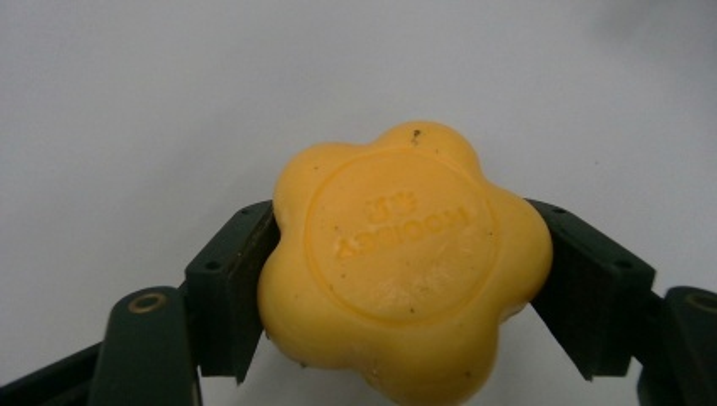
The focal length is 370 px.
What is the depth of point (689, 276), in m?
0.126
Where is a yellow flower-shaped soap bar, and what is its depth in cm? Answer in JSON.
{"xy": [410, 261], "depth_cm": 6.6}
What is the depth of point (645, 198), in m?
0.135
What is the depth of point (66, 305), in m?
0.124
